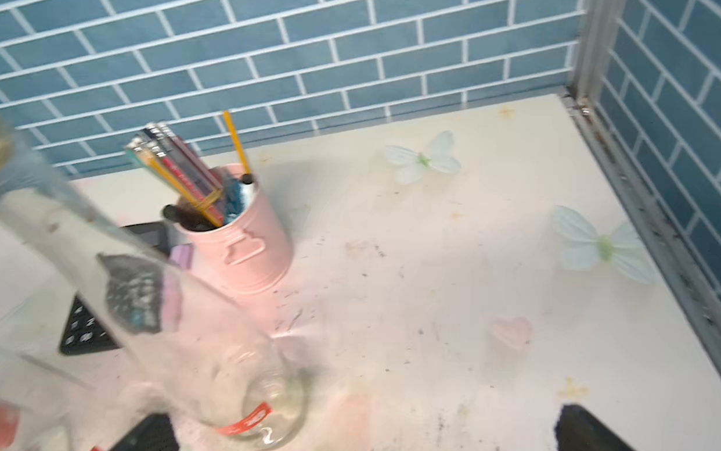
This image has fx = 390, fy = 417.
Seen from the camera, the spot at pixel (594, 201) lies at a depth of 476 millimetres.
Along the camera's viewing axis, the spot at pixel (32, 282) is 562 millimetres out.
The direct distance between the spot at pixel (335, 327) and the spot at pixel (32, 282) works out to 466 millimetres.
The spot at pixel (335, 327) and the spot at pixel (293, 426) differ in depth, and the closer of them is the spot at pixel (293, 426).
